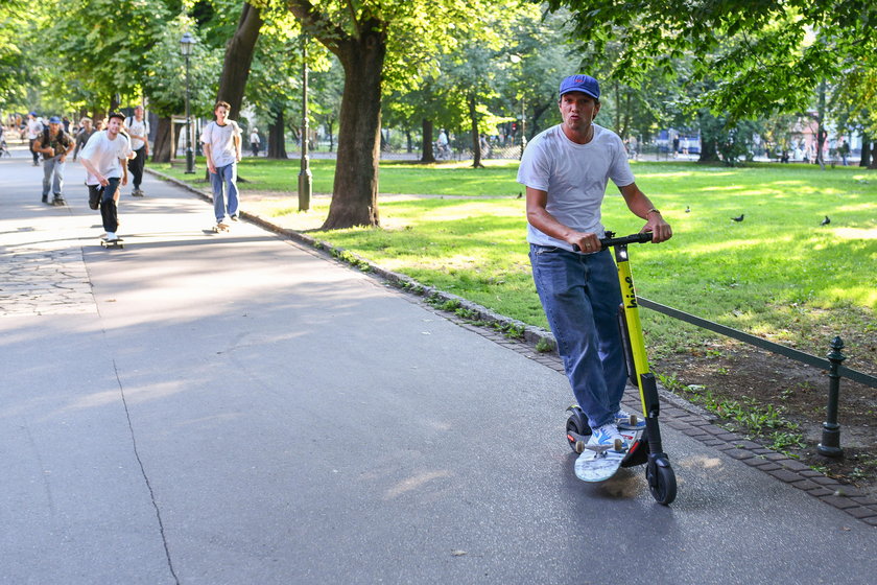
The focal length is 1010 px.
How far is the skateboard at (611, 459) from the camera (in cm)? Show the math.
Edge pixels: (573, 466), (640, 437)
Physical span ≈ 36.2 cm
Apparent span = √((640 - 573)² + (466 - 437)²) = 73 px
Distance from the camera = focal length × physical span / apparent span = 1010 × 36.2 / 73 = 500.8 cm
